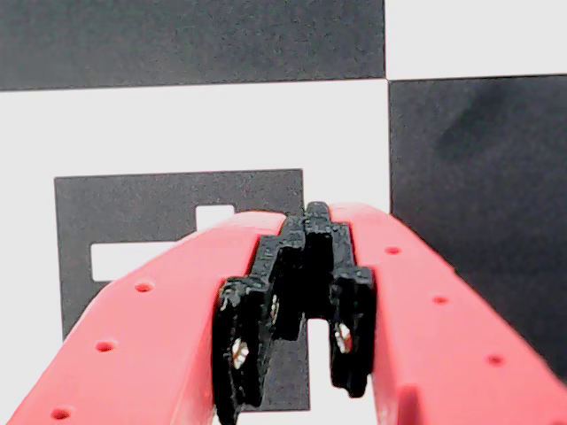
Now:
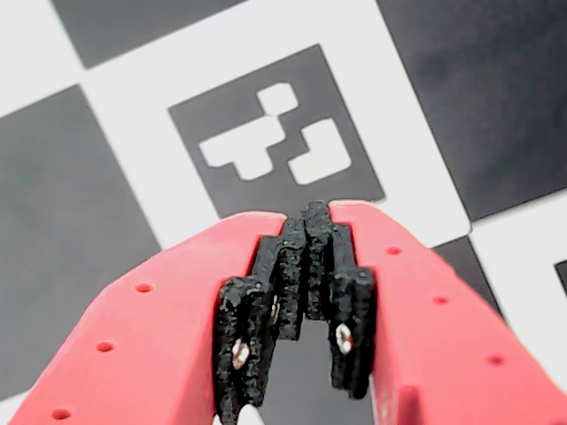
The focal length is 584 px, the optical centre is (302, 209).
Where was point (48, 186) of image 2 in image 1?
out of view
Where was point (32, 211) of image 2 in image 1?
out of view
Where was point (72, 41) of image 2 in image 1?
out of view
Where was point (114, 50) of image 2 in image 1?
out of view
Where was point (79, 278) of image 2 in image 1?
out of view
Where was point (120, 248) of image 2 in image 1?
out of view
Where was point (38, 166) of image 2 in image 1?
out of view
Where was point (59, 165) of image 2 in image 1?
out of view
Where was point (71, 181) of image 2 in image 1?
out of view
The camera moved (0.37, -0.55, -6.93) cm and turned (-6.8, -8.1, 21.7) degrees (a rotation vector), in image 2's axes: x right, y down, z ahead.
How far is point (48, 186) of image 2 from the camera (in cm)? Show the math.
Match in image 1: out of view, so can't triangulate
Depth by eye ~ 15.6 cm
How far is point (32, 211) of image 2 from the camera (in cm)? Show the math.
Match in image 1: out of view, so can't triangulate
Depth by eye ~ 15.8 cm
